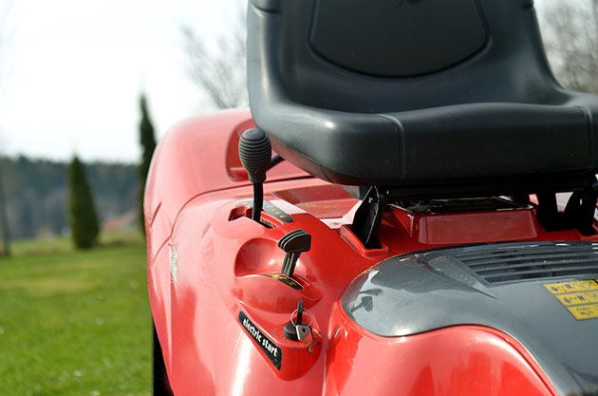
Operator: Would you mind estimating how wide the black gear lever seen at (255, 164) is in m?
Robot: 0.04 m
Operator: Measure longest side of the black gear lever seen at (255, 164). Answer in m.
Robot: 0.14 m
